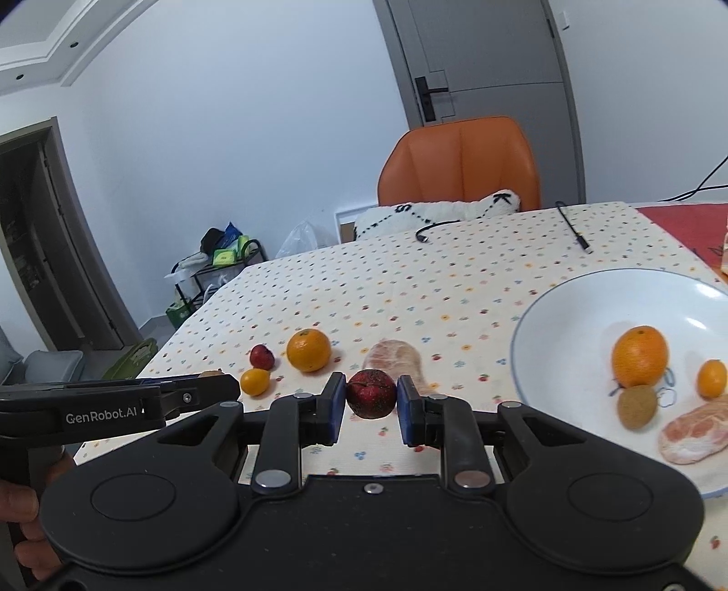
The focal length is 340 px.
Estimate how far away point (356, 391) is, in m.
0.127
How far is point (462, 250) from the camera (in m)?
0.445
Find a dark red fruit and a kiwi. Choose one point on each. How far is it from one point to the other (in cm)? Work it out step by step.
Dark red fruit: at (371, 393), depth: about 12.6 cm
Kiwi: at (637, 406), depth: about 14.1 cm
Difference across the image: about 15.0 cm
Depth difference = 14.1 - 12.6 = 1.5 cm
Distance = sqrt(difference across the image^2 + depth difference^2) = sqrt(15.0^2 + 1.5^2) = 15.1 cm
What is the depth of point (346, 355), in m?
0.306
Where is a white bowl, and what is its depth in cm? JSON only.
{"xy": [569, 291], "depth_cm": 23.7}
